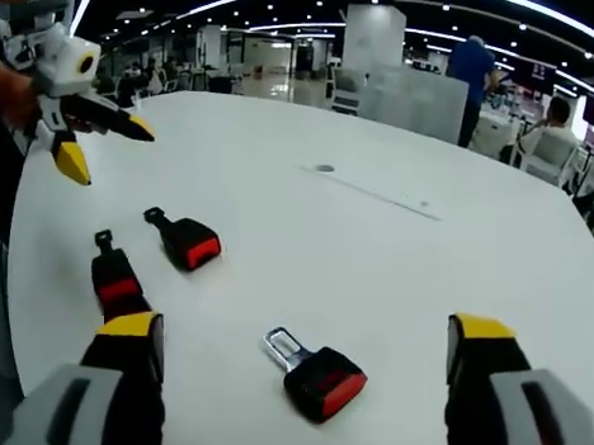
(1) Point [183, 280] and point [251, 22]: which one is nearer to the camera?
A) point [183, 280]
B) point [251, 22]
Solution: A) point [183, 280]
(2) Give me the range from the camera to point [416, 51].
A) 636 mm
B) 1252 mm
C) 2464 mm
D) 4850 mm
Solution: D) 4850 mm
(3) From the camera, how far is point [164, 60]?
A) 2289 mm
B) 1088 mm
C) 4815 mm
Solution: C) 4815 mm
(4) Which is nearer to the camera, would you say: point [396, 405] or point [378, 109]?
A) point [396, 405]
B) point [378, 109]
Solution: A) point [396, 405]
